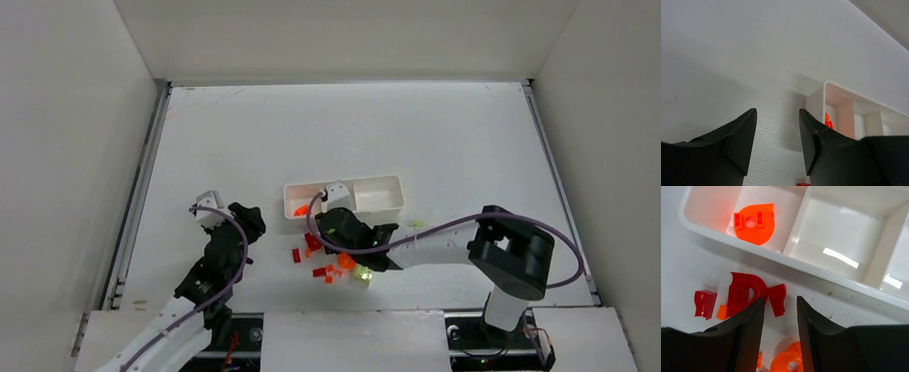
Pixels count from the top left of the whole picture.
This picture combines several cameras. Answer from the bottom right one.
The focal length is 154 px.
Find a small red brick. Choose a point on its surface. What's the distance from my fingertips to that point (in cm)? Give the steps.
Where the fingertips would meet: pixel (780, 300), depth ≈ 14.9 cm
Small red brick: pixel (704, 303), depth ≈ 17.2 cm
Ahead = object depth − fingertip depth = 17.2 − 14.9 = 2.3 cm
Right of the fingertips ≈ -8.7 cm
Down from the fingertips ≈ 0.7 cm
Straight-line distance = √(ahead² + right² + down²) = √(2.3² + (-8.7)² + 0.7²) = 9.0 cm
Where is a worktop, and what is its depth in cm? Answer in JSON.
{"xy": [684, 263], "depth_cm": 18.7}
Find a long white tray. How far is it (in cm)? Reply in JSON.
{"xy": [835, 281], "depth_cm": 10.9}
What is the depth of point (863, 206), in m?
0.16
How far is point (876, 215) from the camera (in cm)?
16.0
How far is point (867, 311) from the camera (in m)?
0.17
